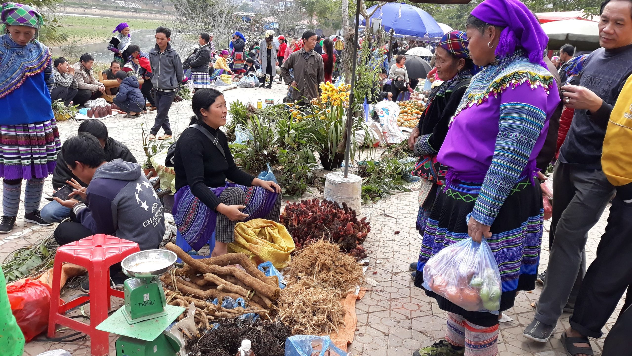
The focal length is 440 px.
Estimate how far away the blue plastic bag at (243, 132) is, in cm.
583.6
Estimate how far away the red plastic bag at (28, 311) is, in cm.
272.5
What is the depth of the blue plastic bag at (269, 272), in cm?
348.6
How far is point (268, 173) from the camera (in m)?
4.359
